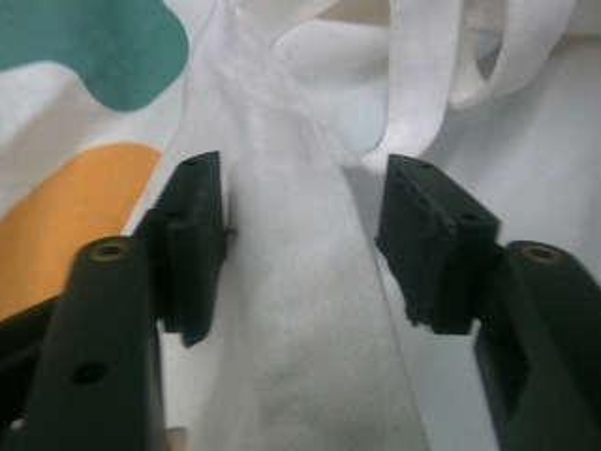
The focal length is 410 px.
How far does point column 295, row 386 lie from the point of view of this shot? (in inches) 3.3 inches
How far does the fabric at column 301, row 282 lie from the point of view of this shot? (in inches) 3.8 inches
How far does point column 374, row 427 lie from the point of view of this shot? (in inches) 3.1 inches
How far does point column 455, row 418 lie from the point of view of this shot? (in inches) 6.0 inches
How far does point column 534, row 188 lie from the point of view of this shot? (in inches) 7.3 inches
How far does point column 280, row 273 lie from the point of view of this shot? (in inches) 4.0 inches
